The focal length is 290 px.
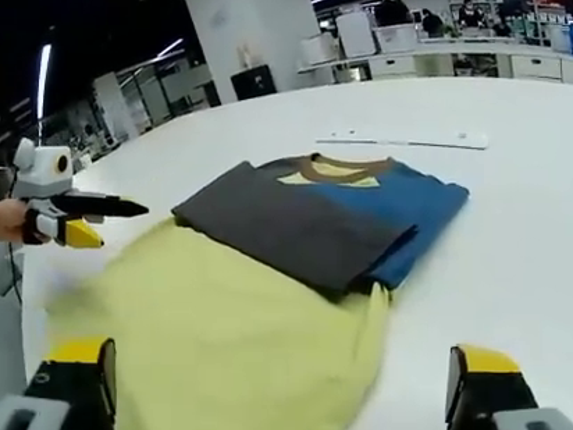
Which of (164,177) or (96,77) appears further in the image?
(96,77)

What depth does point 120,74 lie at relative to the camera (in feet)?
15.044

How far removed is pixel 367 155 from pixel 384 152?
0.025m

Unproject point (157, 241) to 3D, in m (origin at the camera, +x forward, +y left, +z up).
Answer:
(0.346, 0.162, -0.034)

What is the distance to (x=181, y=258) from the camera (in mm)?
295

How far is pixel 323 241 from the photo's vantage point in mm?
244

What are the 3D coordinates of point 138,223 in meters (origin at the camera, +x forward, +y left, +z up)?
(0.444, 0.245, -0.015)

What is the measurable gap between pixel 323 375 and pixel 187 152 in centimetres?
72.1

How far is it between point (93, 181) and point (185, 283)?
3.114 ft

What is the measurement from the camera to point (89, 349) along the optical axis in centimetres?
8.1

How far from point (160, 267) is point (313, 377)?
212mm

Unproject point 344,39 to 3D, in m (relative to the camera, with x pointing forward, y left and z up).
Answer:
(2.109, -0.494, 1.458)

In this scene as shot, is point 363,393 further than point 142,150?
No

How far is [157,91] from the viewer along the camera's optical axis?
4.776 metres

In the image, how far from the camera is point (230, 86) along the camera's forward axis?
2.982m

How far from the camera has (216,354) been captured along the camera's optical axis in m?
0.183

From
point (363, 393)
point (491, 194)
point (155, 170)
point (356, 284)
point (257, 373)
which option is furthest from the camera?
point (155, 170)

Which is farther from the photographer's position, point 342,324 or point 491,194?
point 491,194

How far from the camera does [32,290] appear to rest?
1.150 feet

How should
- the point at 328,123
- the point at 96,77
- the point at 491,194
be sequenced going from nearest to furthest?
the point at 491,194
the point at 328,123
the point at 96,77

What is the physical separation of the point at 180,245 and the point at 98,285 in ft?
0.410

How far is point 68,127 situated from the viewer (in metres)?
4.282

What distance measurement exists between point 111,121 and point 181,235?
223.68 inches
